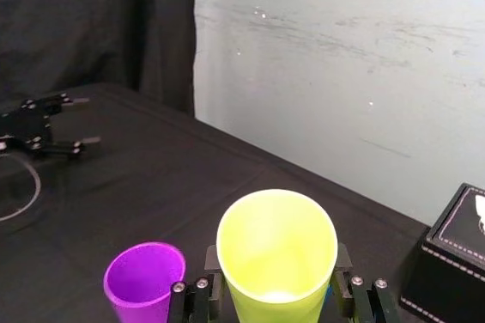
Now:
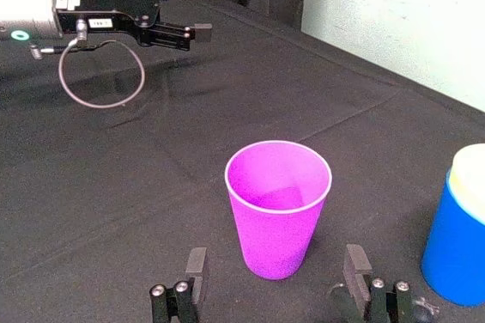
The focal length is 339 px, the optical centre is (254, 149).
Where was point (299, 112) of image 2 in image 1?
[183, 197]
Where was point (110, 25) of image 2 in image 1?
[2, 147]
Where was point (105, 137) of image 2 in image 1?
[0, 246]
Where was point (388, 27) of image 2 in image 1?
[266, 102]
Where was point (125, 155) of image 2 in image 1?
[22, 262]
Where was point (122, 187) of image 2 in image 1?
[19, 295]
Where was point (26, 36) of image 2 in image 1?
out of view
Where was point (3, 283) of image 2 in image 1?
out of view
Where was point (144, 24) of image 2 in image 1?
[36, 145]
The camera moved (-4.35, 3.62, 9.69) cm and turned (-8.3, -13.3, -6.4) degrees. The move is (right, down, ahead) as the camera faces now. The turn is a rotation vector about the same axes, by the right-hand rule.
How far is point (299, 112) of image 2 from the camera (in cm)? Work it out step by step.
Match in image 1: (183, 197)
Lens distortion: small
Without the rotation = (183, 197) rotated by (8.3, 13.3, 6.4) degrees = (261, 143)
Shift in x = 261 - 299 = -38 px
Pixels from centre = 261 - 254 = 7 px
Depth = (focal length · move right - pixels from centre · move ahead) / shift = (339 · (-4.35) - 7 · 9.69) / (-38) = (-1474.65 - 67.83) / (-38) = -1542.48 / (-38) = 40.6 cm
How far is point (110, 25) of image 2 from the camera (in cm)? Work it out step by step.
Match in image 1: (2, 147)
Lens distortion: small
Without the rotation = (2, 147) rotated by (8.3, 13.3, 6.4) degrees = (109, 80)
Shift in y = 80 - 25 = 55 px
Pixels from centre = 80 - 149 = -69 px
Depth = (focal length · move down - pixels from centre · move ahead) / shift = (339 · 3.62 - (-69) · 9.69) / 55 = (1227.18 - (-668.61)) / 55 = 1895.79 / 55 = 34.5 cm
